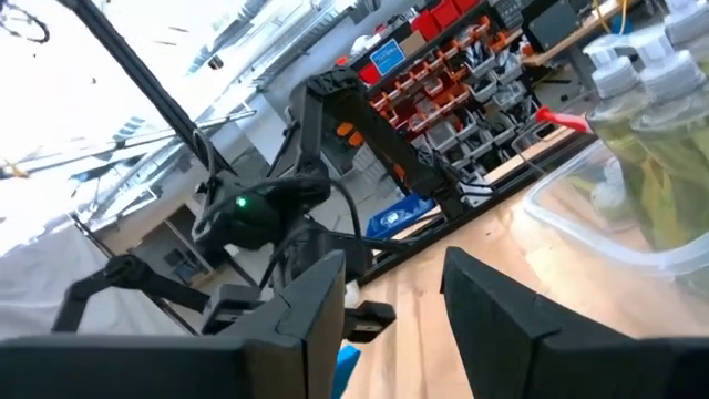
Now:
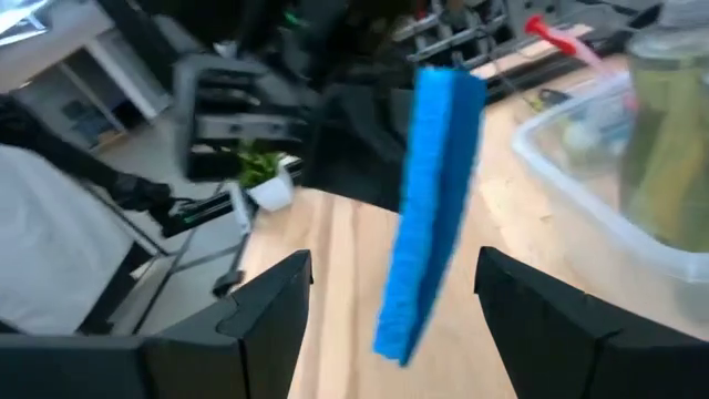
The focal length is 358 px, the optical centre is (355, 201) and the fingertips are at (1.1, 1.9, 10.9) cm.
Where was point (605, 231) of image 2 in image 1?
[604, 257]
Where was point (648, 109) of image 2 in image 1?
[622, 158]
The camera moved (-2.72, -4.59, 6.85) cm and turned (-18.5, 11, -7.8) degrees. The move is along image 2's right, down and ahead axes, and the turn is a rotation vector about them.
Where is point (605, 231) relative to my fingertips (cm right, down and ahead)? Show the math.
Same point in image 1: (604, 257)
Lens distortion: small
Corrected for the turn = (604, 257) rotated by (18.5, -11, 7.8) degrees = (510, 166)
Shift in x = 510 - 605 = -95 px
Pixels from centre = 510 - 355 = 155 px
Depth = (focal length * move right - pixels from centre * move ahead) / shift = (358 * (-2.72) - 155 * 6.85) / (-95) = (-973.76 - 1061.75) / (-95) = -2035.51 / (-95) = 21.4 cm
Right of the camera ≈ 15.1 cm
Down from the camera ≈ 1.8 cm
From the fingertips = (right, down, depth) - fingertips = (15.1, 1.8, 21.4) - (1.1, 1.9, 10.9) = (14.0, -0.1, 10.5) cm
If I closed now, would that point be between the fingertips? no
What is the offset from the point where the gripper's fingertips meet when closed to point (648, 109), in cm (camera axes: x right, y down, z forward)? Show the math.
Same point in image 1: (622, 158)
Lens distortion: small
Corrected for the turn = (622, 158) rotated by (18.5, -11, 7.8) degrees = (553, 77)
Shift in x = 553 - 648 = -95 px
Pixels from centre = 553 - 355 = 198 px
Depth = (focal length * move right - pixels from centre * move ahead) / shift = (358 * (-2.72) - 198 * 6.85) / (-95) = (-973.76 - 1356.3) / (-95) = -2330.06 / (-95) = 24.5 cm
Right of the camera ≈ 20.3 cm
Down from the camera ≈ -6.4 cm
From the fingertips = (right, down, depth) - fingertips = (20.3, -6.4, 24.5) - (1.1, 1.9, 10.9) = (19.2, -8.3, 13.6) cm
If I closed now, would that point be between the fingertips? no
